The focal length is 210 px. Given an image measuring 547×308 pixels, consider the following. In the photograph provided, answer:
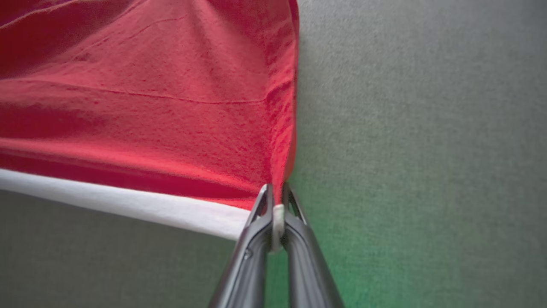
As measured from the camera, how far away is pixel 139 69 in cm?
16.3

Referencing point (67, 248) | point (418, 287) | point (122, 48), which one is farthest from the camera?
point (122, 48)

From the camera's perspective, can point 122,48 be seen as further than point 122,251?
Yes

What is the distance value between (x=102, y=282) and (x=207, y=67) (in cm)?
16.2

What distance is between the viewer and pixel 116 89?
0.515ft

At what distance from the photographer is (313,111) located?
0.459 ft

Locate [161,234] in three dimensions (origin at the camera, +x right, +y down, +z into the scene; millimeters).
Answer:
(-69, 39, 130)

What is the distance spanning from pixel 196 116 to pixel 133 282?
0.114 metres

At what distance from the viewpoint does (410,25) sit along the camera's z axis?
0.155 meters

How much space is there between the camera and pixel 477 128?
5.01 inches

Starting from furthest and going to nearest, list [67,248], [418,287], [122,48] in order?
[122,48], [67,248], [418,287]

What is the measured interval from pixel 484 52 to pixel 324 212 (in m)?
0.166

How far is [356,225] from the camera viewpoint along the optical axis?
120 mm

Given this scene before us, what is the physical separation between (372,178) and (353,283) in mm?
60

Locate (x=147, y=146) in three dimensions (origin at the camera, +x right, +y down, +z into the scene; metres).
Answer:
(-0.087, -0.017, 0.145)

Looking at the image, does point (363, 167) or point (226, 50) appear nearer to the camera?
point (363, 167)

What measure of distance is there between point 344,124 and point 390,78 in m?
0.048

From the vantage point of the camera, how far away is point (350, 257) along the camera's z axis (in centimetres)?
11.6

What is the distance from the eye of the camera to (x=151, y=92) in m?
0.158

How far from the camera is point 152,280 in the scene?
0.410 ft

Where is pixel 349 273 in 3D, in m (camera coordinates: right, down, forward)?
(0.042, 0.056, 0.115)

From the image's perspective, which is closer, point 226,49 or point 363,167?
point 363,167

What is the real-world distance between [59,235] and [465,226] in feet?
0.836
